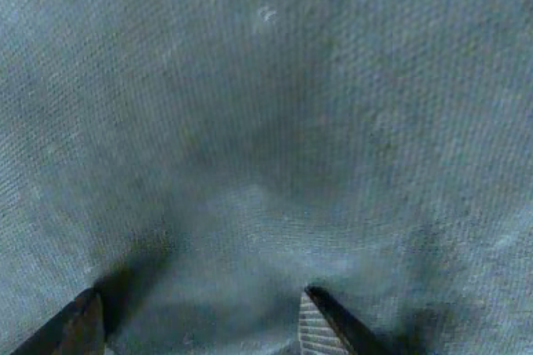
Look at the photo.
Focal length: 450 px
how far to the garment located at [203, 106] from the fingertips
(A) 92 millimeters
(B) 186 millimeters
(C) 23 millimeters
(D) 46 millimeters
(D) 46 millimeters
